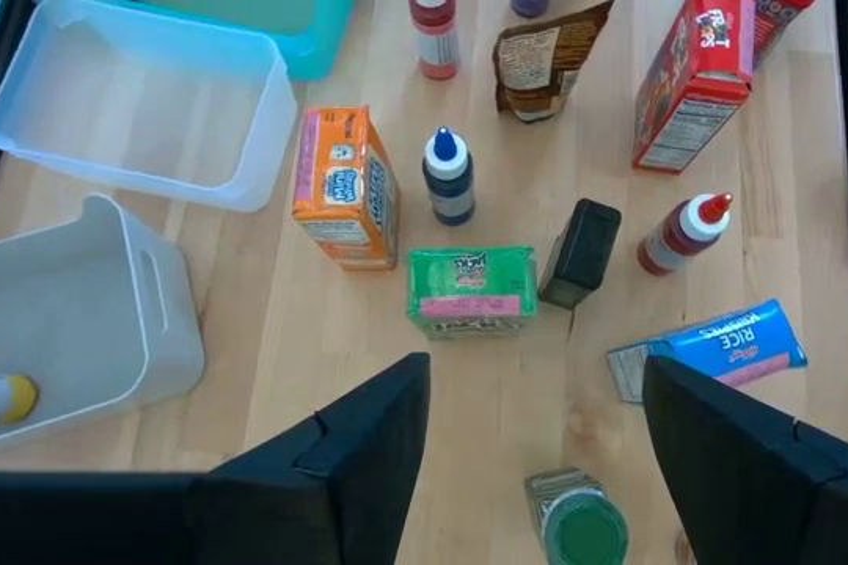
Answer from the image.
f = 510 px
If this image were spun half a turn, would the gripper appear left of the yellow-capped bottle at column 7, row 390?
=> Yes.
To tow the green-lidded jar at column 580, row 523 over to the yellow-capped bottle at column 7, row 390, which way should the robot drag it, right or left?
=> Left.
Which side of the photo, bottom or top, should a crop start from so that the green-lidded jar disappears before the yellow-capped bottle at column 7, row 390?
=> Bottom.
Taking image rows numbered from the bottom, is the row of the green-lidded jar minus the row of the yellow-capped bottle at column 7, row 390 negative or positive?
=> Negative.
